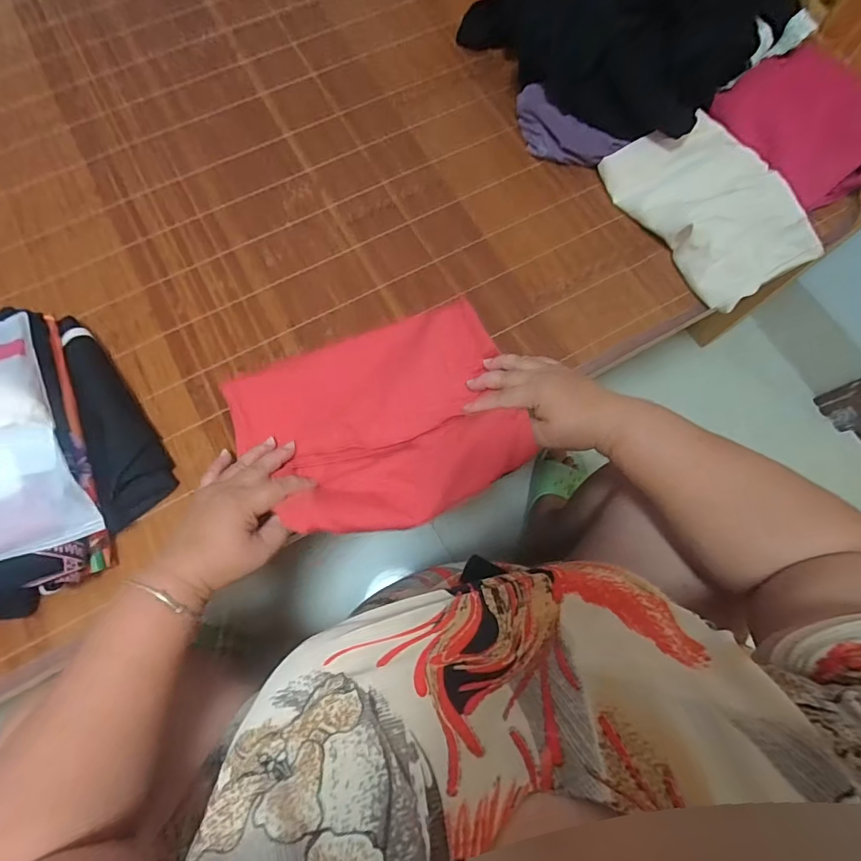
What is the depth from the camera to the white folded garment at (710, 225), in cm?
53.9
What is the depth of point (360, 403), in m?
0.407
